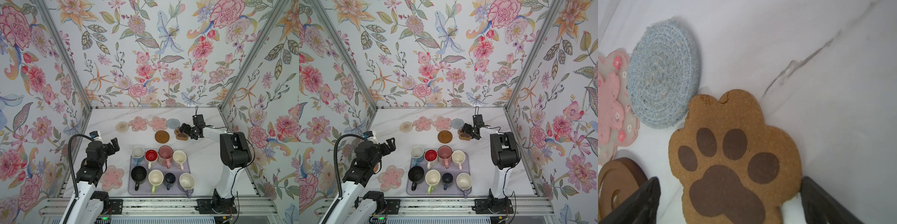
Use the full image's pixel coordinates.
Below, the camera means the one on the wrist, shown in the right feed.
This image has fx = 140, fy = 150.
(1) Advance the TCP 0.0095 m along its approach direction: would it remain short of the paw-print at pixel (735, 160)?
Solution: yep
